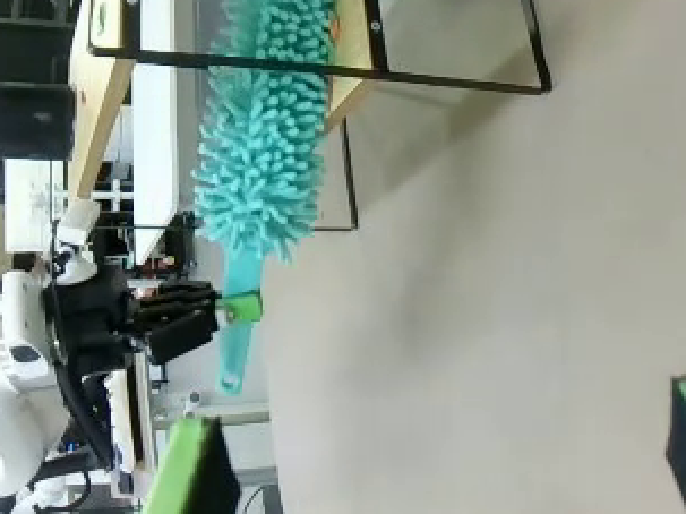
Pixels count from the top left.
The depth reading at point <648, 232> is 58.3 cm.
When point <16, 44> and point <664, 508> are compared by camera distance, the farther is point <16, 44>.
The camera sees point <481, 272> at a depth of 79.9 cm.
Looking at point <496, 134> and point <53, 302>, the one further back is point <496, 134>.
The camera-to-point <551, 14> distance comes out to 68.4 cm.
